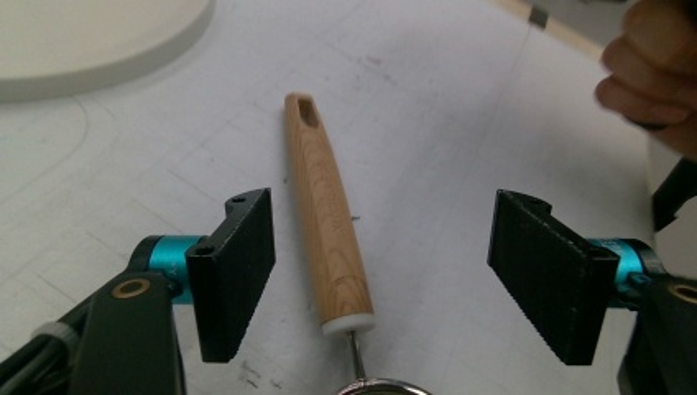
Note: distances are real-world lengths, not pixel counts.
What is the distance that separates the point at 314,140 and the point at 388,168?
47mm

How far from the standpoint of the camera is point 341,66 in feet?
0.751

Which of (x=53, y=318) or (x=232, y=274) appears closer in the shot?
(x=232, y=274)

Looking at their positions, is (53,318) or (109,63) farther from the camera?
(109,63)

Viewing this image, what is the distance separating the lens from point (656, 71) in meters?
0.174

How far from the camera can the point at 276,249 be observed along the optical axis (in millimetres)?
150

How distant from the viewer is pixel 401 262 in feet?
0.536

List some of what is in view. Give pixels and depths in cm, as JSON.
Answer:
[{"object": "handle", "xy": [329, 223], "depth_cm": 14.1}]

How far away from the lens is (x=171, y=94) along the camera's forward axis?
180 mm

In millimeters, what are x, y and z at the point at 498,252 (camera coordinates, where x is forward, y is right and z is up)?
(103, 43, -16)

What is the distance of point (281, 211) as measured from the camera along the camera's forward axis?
0.161 metres

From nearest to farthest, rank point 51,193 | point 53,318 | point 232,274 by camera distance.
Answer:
point 232,274, point 53,318, point 51,193

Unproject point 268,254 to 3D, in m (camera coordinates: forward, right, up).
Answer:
(0.101, -0.023, -0.016)

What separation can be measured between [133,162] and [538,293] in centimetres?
16.0

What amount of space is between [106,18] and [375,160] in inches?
6.15

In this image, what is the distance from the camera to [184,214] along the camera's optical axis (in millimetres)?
148

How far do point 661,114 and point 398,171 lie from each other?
0.138 metres

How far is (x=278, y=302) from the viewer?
0.139m
